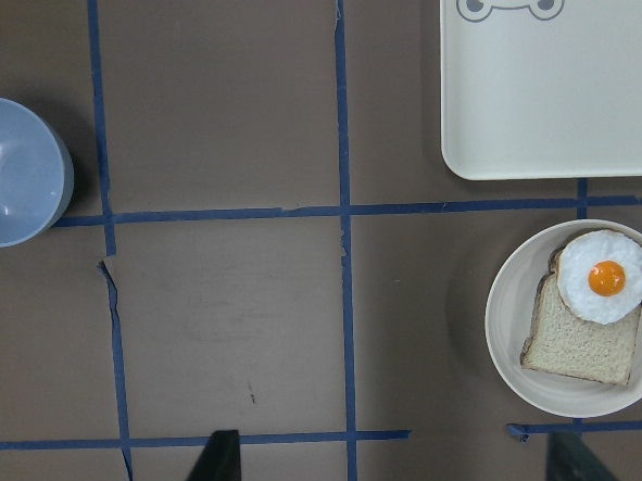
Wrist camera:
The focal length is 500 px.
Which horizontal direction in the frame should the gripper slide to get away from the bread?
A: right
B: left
B
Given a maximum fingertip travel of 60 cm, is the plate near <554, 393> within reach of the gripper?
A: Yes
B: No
A
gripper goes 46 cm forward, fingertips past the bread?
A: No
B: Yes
B
